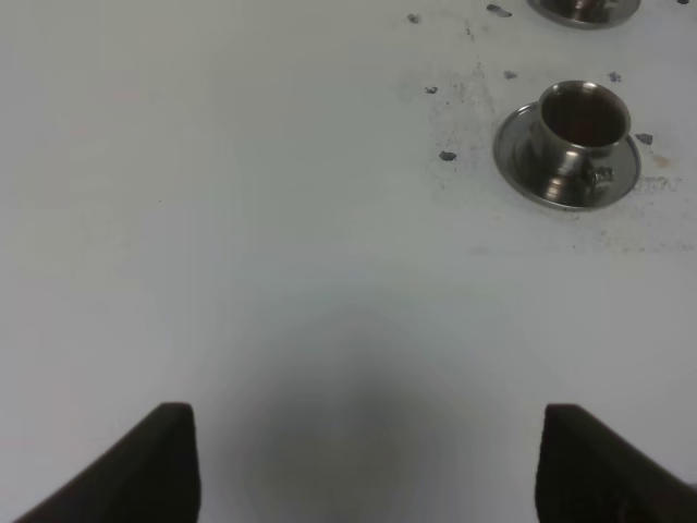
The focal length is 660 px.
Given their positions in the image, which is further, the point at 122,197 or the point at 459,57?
the point at 459,57

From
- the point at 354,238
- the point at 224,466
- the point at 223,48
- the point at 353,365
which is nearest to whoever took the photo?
the point at 224,466

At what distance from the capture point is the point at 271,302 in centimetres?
37.6

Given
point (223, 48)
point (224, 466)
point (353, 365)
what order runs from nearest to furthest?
point (224, 466) < point (353, 365) < point (223, 48)

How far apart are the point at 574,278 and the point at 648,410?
85 millimetres

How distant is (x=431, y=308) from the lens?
381mm

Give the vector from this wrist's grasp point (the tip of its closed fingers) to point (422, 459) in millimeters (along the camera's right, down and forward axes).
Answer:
(31, 68, 213)

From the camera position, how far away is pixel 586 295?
1.285 ft

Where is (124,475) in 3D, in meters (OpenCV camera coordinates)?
(-0.032, 0.029, 0.092)

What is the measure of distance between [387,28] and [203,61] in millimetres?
139

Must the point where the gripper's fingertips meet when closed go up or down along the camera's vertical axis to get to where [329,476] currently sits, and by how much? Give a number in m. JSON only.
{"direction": "down", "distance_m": 0.075}

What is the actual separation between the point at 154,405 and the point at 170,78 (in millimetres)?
234

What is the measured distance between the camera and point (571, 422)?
4.37 inches

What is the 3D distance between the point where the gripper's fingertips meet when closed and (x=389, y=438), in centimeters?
22.6

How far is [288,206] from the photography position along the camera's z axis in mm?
411

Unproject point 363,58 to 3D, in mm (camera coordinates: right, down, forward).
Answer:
(6, -151, 482)

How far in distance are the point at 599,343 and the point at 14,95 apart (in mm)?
402

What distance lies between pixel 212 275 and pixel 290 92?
0.152 metres

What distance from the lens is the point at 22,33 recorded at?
47.4cm

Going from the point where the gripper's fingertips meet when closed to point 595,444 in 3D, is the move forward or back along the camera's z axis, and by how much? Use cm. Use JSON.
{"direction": "back", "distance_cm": 2.1}

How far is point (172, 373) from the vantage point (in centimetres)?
35.2

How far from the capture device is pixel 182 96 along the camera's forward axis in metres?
0.451

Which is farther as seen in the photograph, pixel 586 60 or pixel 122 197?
pixel 586 60

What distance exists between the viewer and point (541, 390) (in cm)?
36.0

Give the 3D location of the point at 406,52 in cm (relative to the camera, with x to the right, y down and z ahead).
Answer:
(3.8, -15.6, 48.7)

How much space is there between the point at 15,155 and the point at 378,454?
290 millimetres
